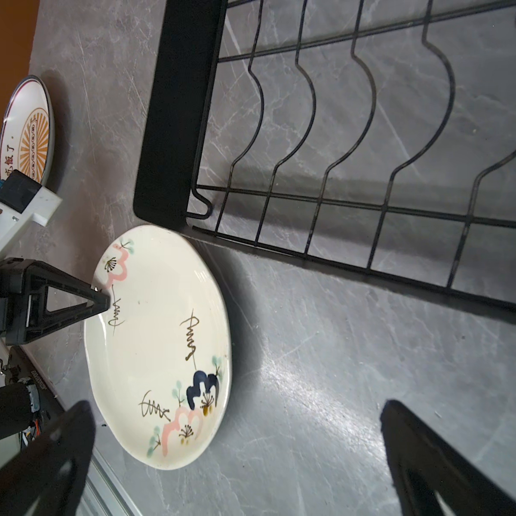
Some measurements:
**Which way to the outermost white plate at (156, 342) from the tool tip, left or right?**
Should be left.

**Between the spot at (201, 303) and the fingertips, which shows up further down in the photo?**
The fingertips are further down in the photo.

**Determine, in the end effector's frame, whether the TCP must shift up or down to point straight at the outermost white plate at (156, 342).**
It's down in the gripper's frame.

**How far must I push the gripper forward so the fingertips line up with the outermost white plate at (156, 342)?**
Something like 15.3 centimeters.

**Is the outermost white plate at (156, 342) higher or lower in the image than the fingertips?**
In the image, the outermost white plate at (156, 342) appears higher than the fingertips.

